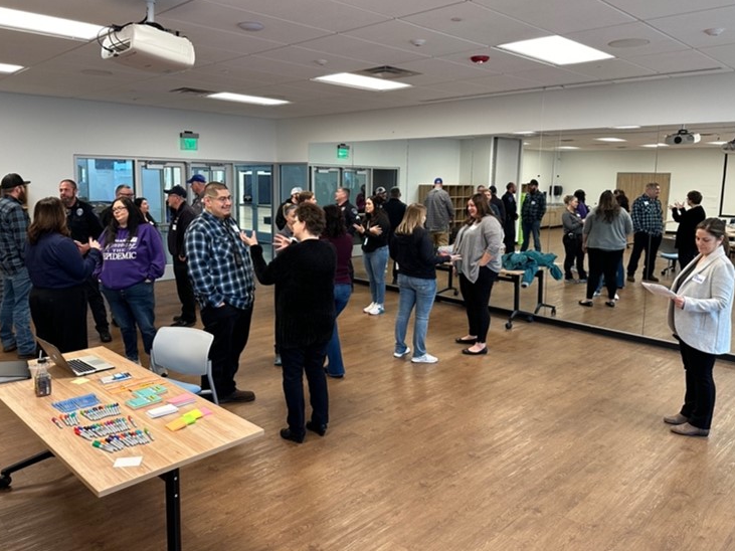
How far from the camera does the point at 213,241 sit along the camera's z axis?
397cm

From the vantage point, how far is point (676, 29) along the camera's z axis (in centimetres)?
444

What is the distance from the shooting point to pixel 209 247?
397 centimetres

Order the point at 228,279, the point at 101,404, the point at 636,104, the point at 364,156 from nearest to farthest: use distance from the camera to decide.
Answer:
the point at 101,404, the point at 228,279, the point at 636,104, the point at 364,156

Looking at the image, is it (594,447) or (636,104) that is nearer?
(594,447)

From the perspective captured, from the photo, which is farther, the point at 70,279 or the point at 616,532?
the point at 70,279

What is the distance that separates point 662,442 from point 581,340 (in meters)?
2.68

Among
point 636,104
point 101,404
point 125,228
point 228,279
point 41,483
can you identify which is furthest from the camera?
point 636,104

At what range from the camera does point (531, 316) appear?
750 centimetres

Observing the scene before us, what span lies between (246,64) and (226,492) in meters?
4.49

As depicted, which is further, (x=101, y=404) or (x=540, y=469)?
(x=540, y=469)

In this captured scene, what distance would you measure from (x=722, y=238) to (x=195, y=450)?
3.65 m

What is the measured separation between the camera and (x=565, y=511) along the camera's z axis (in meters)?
3.19

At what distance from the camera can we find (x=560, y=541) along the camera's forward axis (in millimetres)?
2917

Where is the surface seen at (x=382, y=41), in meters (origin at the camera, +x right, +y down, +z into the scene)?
(0.13, -2.05, 4.97)

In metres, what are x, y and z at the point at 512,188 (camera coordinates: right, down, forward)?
(2.21, -1.33, 8.67)

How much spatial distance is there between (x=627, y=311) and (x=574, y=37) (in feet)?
12.3

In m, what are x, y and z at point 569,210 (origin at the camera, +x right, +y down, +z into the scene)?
(2.78, -0.89, 7.79)

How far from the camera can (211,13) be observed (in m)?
4.23

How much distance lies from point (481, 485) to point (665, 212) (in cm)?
469

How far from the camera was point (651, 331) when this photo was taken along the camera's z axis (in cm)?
667

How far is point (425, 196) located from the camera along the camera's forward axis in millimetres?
9782

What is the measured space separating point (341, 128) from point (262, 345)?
5316mm
